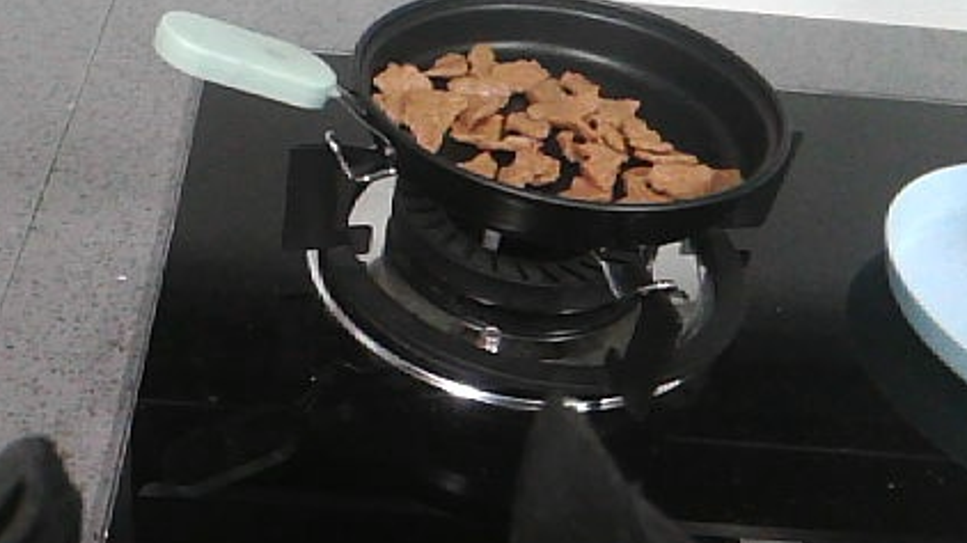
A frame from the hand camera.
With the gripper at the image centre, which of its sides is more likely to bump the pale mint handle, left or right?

left

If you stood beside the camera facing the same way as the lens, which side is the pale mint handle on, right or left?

left

